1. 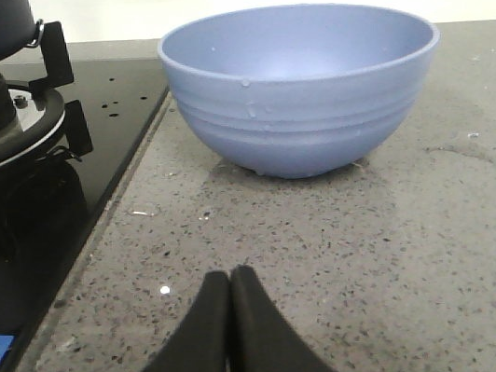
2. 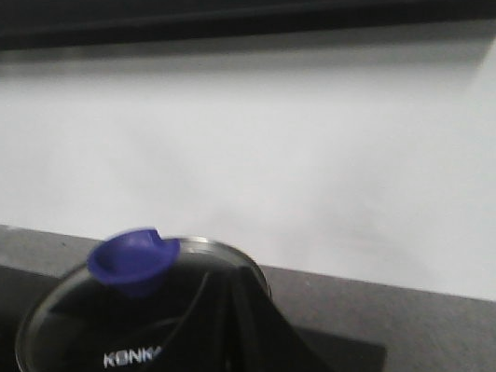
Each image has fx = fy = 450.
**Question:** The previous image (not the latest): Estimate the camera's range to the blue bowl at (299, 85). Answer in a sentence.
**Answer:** The estimated depth of the blue bowl at (299, 85) from the camera is 18.8cm.

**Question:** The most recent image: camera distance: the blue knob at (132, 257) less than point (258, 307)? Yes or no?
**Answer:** no

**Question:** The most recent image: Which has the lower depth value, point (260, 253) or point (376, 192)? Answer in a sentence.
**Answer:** Checking point (260, 253) against point (376, 192), the one with less depth is point (376, 192).

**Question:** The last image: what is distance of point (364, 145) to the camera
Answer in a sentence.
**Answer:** Along the camera's viewing axis, point (364, 145) is 49.2cm out.

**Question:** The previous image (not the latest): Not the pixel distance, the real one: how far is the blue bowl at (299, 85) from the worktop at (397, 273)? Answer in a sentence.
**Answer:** The distance separating the blue bowl at (299, 85) and the worktop at (397, 273) is roughly 8.8cm.

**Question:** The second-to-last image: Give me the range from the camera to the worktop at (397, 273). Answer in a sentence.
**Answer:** The scene depth at the worktop at (397, 273) is 19.5cm.

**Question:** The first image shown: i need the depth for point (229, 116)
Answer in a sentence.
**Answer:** Point (229, 116) lies at roughly 20.9cm from the camera.

